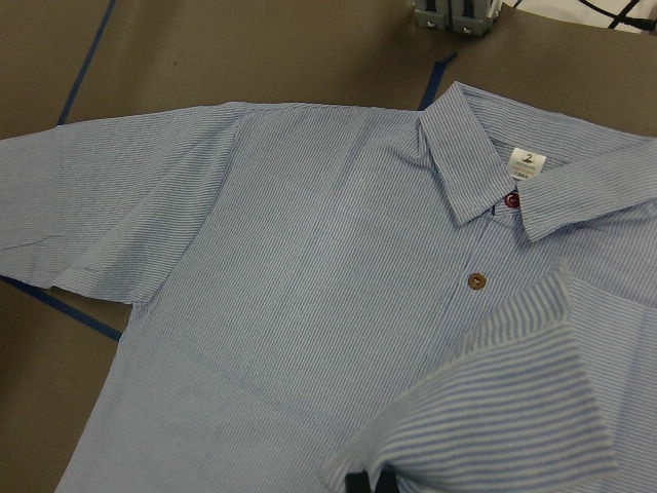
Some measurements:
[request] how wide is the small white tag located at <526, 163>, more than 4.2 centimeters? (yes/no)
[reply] No
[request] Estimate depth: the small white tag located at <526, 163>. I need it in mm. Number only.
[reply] 385
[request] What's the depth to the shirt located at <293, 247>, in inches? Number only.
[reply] 16.9
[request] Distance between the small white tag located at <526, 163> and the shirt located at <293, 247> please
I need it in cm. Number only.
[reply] 20.9
